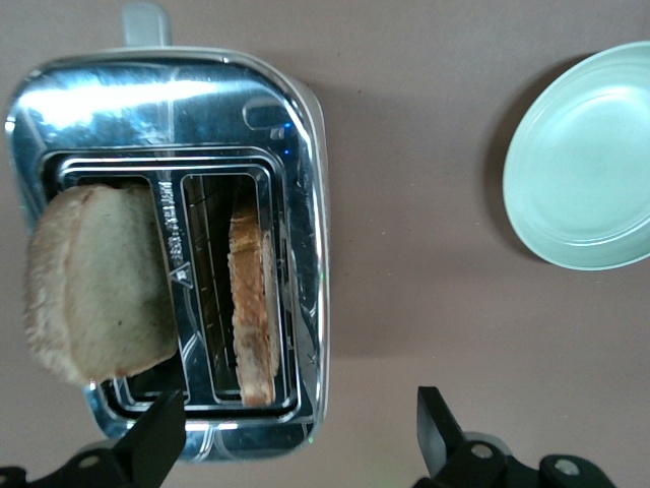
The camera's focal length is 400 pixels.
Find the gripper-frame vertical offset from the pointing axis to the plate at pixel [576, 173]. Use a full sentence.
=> For the arm to point straight at the plate at pixel [576, 173], its up/down shift in the gripper's own frame is 11 centimeters up.
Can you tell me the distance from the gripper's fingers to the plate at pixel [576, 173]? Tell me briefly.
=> Straight-line range from the fingertips to the plate: 34 centimeters.
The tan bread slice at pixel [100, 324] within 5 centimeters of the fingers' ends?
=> no
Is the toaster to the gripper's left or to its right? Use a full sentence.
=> To bring the tool in line with the toaster, nudge it left.
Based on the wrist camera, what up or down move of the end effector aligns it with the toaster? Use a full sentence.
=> On the wrist cam picture, the toaster is away from where the fingers aim, vertically, by 12 centimeters up.
